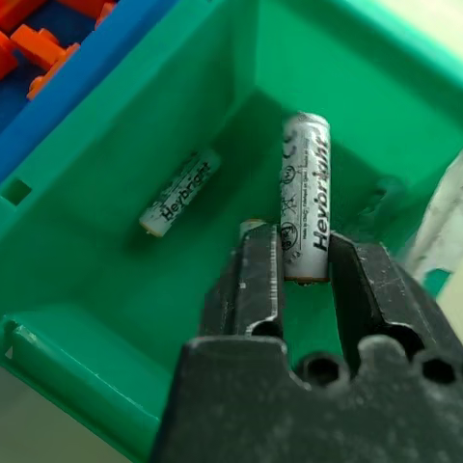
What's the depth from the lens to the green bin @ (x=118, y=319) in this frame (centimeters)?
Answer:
about 17.4 centimeters
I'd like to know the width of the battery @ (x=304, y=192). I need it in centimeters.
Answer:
about 1.6 centimeters
